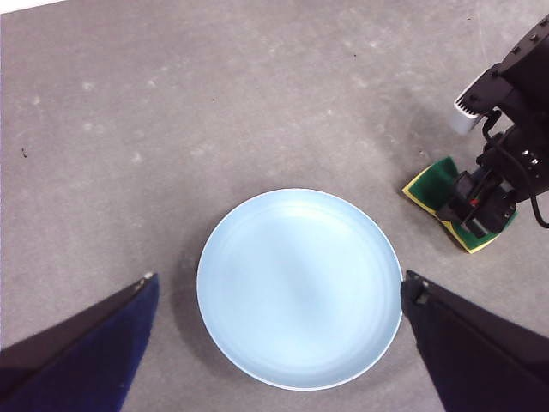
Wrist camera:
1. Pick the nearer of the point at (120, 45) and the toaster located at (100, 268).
not in the image
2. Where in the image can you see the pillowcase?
not in the image
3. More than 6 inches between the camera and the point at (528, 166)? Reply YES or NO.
YES
